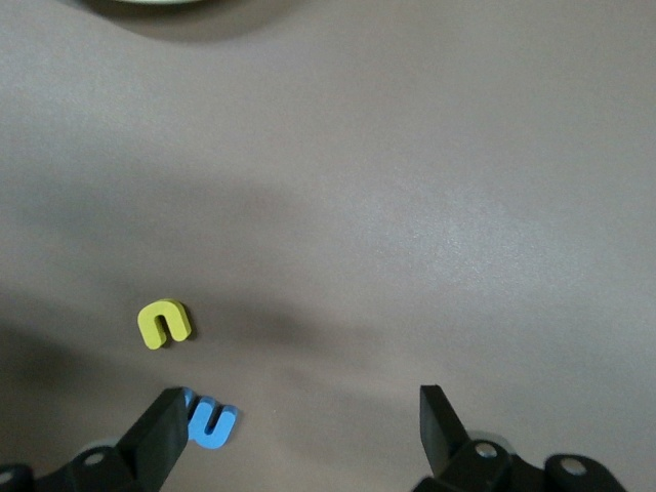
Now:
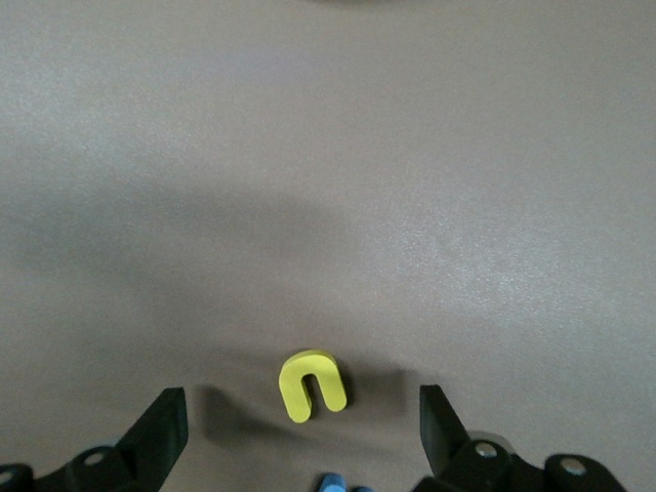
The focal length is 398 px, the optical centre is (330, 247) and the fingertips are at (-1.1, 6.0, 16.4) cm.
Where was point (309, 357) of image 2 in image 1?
[160, 302]
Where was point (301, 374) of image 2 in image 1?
[154, 315]
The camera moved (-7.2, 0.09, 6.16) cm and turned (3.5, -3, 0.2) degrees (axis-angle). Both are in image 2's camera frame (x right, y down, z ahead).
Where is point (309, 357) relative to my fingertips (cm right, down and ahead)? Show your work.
In image 1: (160, 302)
Lens distortion: small
Without the rotation = (160, 302) rotated by (-3.5, 3, -0.2) degrees = (183, 326)
Shift in x = 183 - 309 = -126 px
Pixels from centre = 183 - 330 = -147 px
Depth = (focal length × move right - pixels from centre × move ahead) / shift = (398 × (-7.2) - (-147) × 6.16) / (-126) = (-2865.6 - (-905.52)) / (-126) = -1960.08 / (-126) = 15.6 cm
Right of the camera = (x - centre x) × depth / focal length = (309 - 330) × 15.6 / 398 = -0.8 cm
Down from the camera = (y - centre y) × depth / focal length = (357 - 247) × 15.6 / 398 = 4.3 cm
From the fingertips = (right, down, depth) - fingertips = (-0.8, 4.3, 15.6) - (-1.1, 6.0, 16.4) = (0.3, -1.7, -0.8) cm
If I closed now, would that point be between the fingertips? maybe
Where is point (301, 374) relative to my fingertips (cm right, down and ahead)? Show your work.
In image 1: (154, 315)
Lens distortion: small
Without the rotation = (154, 315) rotated by (-3.5, 3, -0.2) degrees = (177, 339)
Shift in x = 177 - 301 = -124 px
Pixels from centre = 177 - 330 = -153 px
Depth = (focal length × move right - pixels from centre × move ahead) / shift = (398 × (-7.2) - (-153) × 6.16) / (-124) = (-2865.6 - (-942.48)) / (-124) = -1923.12 / (-124) = 15.5 cm
Right of the camera = (x - centre x) × depth / focal length = (301 - 330) × 15.5 / 398 = -1.1 cm
Down from the camera = (y - centre y) × depth / focal length = (374 - 247) × 15.5 / 398 = 4.9 cm
From the fingertips = (right, down, depth) - fingertips = (-1.1, 4.9, 15.5) - (-1.1, 6.0, 16.4) = (0.0, -1.1, -0.9) cm
If I closed now, would that point be between the fingertips? maybe
